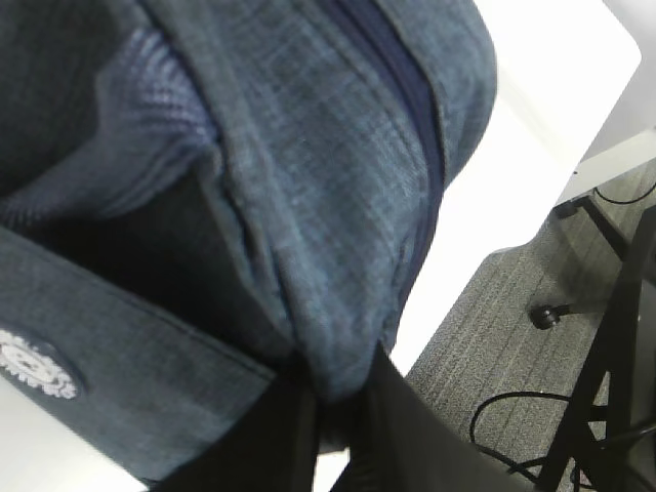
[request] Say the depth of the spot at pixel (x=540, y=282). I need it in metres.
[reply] 1.49 m.
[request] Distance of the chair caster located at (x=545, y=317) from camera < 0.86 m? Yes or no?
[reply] No.
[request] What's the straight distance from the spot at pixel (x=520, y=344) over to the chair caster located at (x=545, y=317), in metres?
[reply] 0.12 m.
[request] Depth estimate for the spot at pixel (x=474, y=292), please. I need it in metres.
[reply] 1.36 m.
